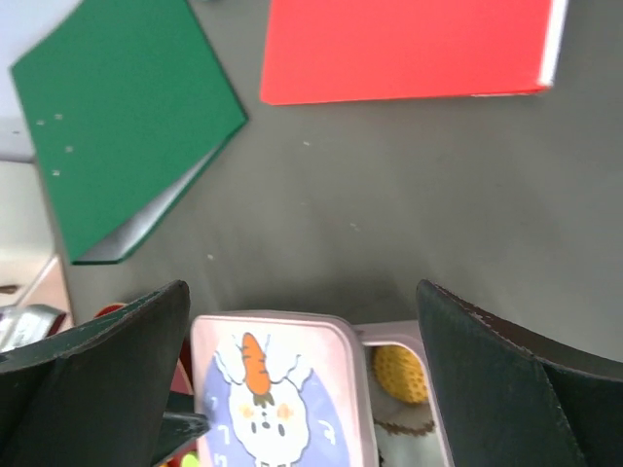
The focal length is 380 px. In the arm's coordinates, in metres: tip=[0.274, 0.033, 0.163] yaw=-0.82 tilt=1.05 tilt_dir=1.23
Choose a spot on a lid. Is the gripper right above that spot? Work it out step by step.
Lid: at (279, 375)
Where the gripper would land: (435, 267)
Gap right in the image ≈ -0.091 m
Gap up in the image ≈ -0.079 m
Image right, in the arm's axes = (cos(yaw), sin(yaw)) = (cos(-0.82), sin(-0.82)) = (0.682, -0.731)
Image up, in the arm's axes = (-sin(yaw), cos(yaw)) = (0.731, 0.682)
Move = gap right * image right + gap up * image up = -0.091 * (0.682, -0.731) + (-0.079) * (0.731, 0.682) = (-0.120, 0.013) m
Target = tip + move = (0.274, 0.033) + (-0.120, 0.013) = (0.154, 0.046) m
Distance to move = sqrt((-0.120)^2 + 0.013^2) = 0.121 m
Lined up (within 0.02 m)? 0.121 >= 0.02, so no
